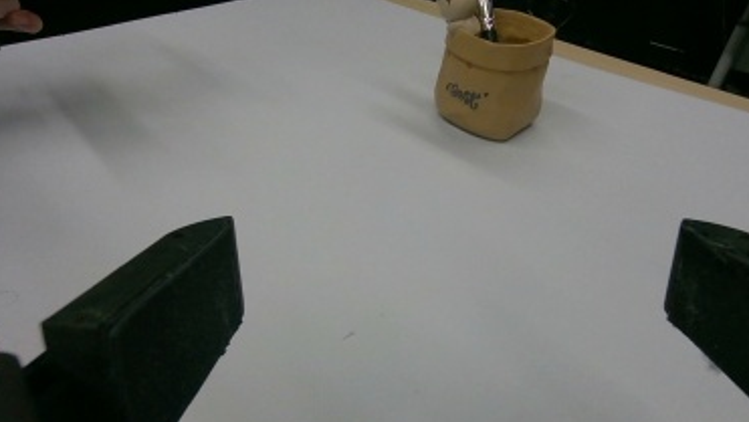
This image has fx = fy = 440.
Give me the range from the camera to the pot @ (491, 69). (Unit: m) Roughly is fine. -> 0.30m
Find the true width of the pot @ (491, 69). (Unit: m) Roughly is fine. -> 0.07m
